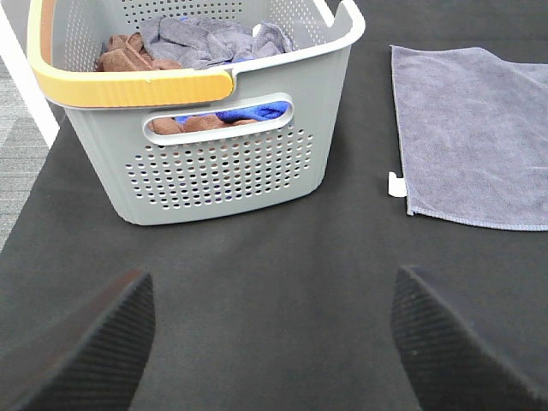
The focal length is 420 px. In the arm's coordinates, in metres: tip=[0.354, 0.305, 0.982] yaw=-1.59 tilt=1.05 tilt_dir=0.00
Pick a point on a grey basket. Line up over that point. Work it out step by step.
Grey basket: at (206, 163)
Where the gripper would land: below the image
Error right in the image ≈ -0.059 m
Error up in the image ≈ 0.201 m
Image right, in the arm's axes = (cos(yaw), sin(yaw)) = (cos(-1.59), sin(-1.59)) = (-0.019, -1.000)
Image up, in the arm's axes = (-sin(yaw), cos(yaw)) = (1.000, -0.019)
Move = error right * image right + error up * image up = -0.059 * (-0.019, -1.000) + 0.201 * (1.000, -0.019) = (0.202, 0.055) m
New position = tip + move = (0.354, 0.305) + (0.202, 0.055) = (0.556, 0.360) m
Length of the move = sqrt(0.202^2 + 0.055^2) = 0.209 m
Lined up to begin with (within 0.02 m)? 0.209 >= 0.02, so no
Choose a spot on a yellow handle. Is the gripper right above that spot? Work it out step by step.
Yellow handle: at (129, 86)
Where the gripper would land: below the image
Error right in the image ≈ -0.099 m
Error up in the image ≈ 0.187 m
Image right, in the arm's axes = (cos(yaw), sin(yaw)) = (cos(-1.59), sin(-1.59)) = (-0.019, -1.000)
Image up, in the arm's axes = (-sin(yaw), cos(yaw)) = (1.000, -0.019)
Move = error right * image right + error up * image up = -0.099 * (-0.019, -1.000) + 0.187 * (1.000, -0.019) = (0.189, 0.095) m
New position = tip + move = (0.354, 0.305) + (0.189, 0.095) = (0.543, 0.400) m
Length of the move = sqrt(0.189^2 + 0.095^2) = 0.212 m
Lined up (within 0.02 m)? 0.212 >= 0.02, so no
